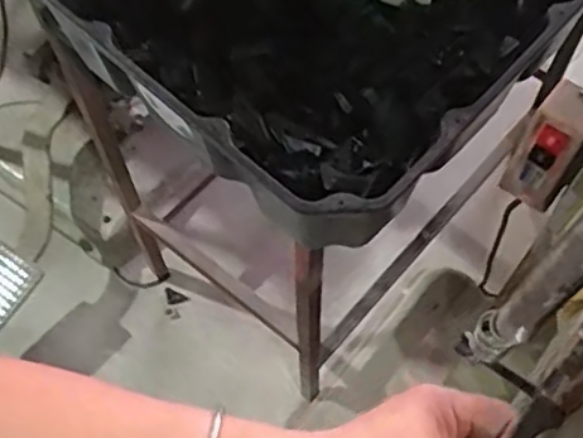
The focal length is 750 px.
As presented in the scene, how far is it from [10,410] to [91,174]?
1202mm

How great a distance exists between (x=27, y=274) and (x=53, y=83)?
1.250 feet

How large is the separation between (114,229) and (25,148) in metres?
0.226

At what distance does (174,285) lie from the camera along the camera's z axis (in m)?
1.453

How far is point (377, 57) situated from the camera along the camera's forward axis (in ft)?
2.343

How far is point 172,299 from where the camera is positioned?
144.7cm

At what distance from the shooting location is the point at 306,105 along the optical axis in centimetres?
72.7

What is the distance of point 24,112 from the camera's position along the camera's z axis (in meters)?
1.517

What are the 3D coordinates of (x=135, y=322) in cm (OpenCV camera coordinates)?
(-29.8, 19.8, 142.8)

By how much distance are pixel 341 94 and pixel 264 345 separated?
880mm

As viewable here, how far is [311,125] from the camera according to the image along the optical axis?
2.363 ft

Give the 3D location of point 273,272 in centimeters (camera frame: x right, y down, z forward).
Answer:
(-3.6, 10.5, 146.9)

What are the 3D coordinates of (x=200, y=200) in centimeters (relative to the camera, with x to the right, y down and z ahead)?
(-19.4, -4.0, 159.3)

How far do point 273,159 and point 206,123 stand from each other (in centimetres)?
8.0

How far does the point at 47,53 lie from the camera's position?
140.6 cm

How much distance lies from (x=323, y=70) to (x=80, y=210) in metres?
0.894

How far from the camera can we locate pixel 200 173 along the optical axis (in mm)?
1487

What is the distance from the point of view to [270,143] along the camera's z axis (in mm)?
697
